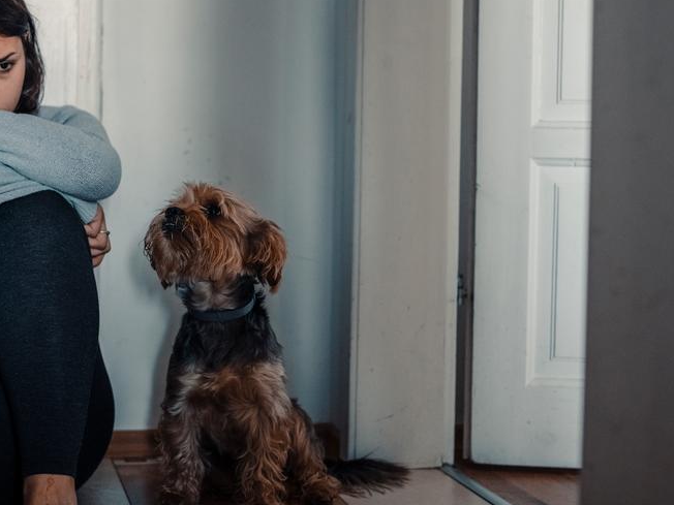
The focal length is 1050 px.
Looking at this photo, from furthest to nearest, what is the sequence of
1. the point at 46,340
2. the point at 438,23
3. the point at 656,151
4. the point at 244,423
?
the point at 438,23, the point at 244,423, the point at 46,340, the point at 656,151

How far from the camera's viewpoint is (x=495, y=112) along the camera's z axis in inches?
96.8

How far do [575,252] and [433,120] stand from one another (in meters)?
0.45

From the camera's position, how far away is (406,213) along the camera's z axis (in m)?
2.40

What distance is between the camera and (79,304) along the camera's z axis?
1.57m

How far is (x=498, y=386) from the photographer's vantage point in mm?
2474

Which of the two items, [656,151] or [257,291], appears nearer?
[656,151]

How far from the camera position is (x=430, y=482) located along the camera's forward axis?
229 cm

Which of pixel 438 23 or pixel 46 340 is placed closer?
pixel 46 340

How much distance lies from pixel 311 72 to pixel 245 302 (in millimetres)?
773

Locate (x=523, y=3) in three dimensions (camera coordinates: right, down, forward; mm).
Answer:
(420, -565, 2437)

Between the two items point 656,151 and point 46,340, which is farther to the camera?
point 46,340

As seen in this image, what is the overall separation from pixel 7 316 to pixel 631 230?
3.00 ft

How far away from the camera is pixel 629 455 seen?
105 centimetres

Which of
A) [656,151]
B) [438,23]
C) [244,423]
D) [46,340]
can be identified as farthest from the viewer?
[438,23]

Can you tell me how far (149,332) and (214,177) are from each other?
1.34 feet

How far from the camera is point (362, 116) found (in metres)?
2.38

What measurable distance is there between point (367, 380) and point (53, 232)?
101 centimetres

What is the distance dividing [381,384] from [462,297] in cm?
33

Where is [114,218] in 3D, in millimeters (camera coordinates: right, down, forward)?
(-532, -82, 2476)

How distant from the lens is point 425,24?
239 centimetres

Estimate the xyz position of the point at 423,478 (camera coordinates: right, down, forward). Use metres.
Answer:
(0.19, 0.50, 2.33)

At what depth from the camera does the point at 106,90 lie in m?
2.45
